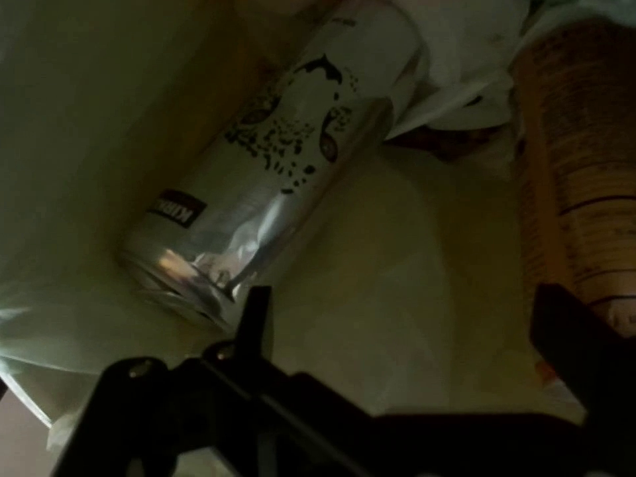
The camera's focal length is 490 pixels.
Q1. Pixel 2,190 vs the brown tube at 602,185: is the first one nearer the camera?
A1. Yes.

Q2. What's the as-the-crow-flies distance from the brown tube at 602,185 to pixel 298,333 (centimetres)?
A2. About 12.2 cm.

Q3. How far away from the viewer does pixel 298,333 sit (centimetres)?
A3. About 19.0 cm.

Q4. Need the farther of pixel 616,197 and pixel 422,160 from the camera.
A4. Pixel 422,160.

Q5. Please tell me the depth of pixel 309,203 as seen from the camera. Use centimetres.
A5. About 18.6 cm.

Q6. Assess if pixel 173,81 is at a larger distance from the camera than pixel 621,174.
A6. Yes.

